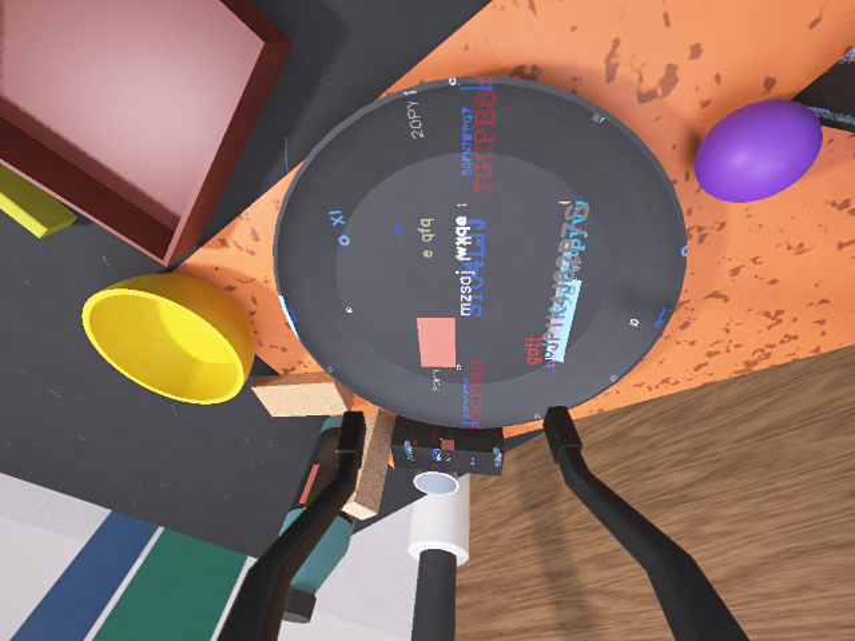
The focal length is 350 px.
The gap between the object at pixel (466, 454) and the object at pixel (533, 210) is 1.9 cm.
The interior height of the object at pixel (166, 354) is 3.6 cm.
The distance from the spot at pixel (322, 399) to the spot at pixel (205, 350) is 11.3 cm.
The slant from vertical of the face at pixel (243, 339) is 12 deg.
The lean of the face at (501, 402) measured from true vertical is 60 deg.
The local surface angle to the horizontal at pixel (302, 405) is 0 deg.
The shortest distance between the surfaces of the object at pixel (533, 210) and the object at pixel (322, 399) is 2.1 cm.
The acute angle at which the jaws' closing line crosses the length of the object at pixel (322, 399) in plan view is 11 deg.
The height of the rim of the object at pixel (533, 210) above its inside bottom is 2.0 cm.
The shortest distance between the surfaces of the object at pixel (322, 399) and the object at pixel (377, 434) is 2.1 cm.
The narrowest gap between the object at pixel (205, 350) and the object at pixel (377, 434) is 11.3 cm.
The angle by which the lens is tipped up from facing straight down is 38 deg.
